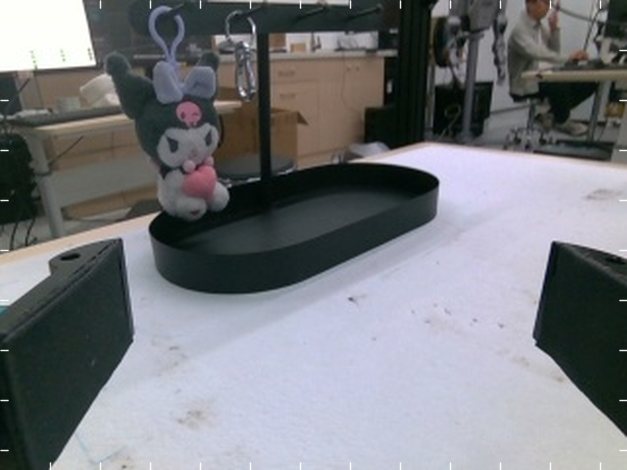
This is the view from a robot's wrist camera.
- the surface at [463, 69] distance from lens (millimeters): 3723
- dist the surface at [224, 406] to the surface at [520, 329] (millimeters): 167
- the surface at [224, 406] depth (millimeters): 193
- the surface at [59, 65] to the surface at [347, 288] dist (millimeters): 1624
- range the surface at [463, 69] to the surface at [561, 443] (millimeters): 4035
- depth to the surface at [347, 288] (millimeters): 291
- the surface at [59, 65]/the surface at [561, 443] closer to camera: surface at [561, 443]
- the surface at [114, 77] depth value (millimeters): 300
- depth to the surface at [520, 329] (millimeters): 245
